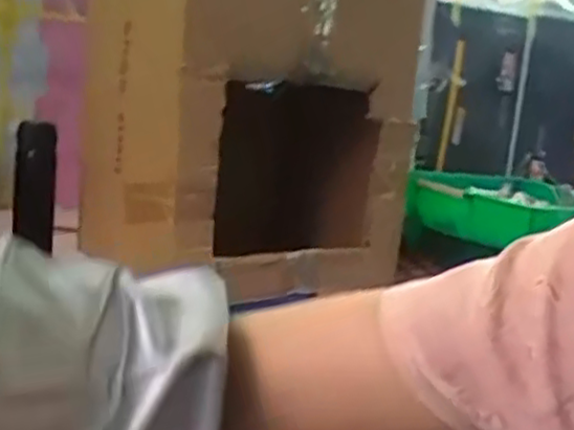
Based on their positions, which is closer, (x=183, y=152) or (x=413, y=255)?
(x=183, y=152)

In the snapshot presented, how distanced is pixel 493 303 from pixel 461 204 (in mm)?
1146

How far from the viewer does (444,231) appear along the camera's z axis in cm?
138.4

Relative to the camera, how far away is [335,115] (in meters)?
1.121

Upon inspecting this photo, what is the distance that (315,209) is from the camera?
1.140 m

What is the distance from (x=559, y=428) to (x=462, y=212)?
45.37 inches

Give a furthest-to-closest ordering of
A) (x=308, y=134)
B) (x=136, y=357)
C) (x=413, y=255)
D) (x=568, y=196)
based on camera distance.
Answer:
(x=568, y=196) → (x=413, y=255) → (x=308, y=134) → (x=136, y=357)

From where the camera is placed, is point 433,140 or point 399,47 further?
point 433,140

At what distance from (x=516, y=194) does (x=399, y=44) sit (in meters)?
0.561

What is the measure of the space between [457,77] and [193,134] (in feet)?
3.738

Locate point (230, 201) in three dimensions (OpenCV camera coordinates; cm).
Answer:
(-7.7, -1.9, 102.5)

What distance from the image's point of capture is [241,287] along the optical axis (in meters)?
1.074

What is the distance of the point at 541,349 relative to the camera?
26.5 centimetres

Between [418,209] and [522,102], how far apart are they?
765mm

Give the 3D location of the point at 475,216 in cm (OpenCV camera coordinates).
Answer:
(34.6, 0.2, 139.0)

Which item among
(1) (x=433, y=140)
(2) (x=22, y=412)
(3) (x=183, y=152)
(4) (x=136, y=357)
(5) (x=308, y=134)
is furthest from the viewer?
(1) (x=433, y=140)

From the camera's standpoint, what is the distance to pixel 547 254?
284 mm

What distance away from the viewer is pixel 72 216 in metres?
1.731

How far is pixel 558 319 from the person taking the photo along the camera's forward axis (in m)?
0.266

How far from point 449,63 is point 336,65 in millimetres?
835

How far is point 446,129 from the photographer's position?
6.157 feet

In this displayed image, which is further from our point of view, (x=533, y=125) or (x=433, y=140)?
(x=533, y=125)

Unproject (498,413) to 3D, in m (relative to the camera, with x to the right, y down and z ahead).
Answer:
(0.076, 0.072, 0.273)
